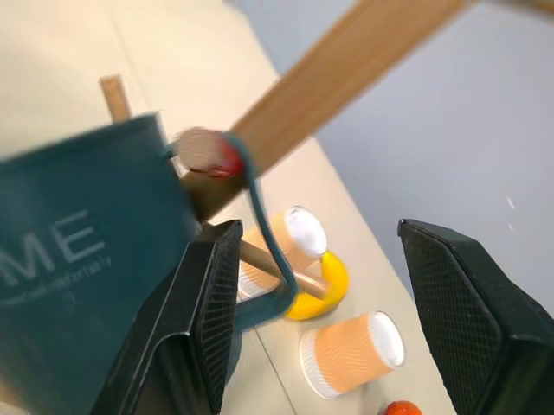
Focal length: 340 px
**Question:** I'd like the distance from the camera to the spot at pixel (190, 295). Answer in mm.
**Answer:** Around 65 mm

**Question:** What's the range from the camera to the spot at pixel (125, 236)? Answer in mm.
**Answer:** Around 97 mm

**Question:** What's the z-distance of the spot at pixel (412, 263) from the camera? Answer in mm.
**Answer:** Around 94 mm

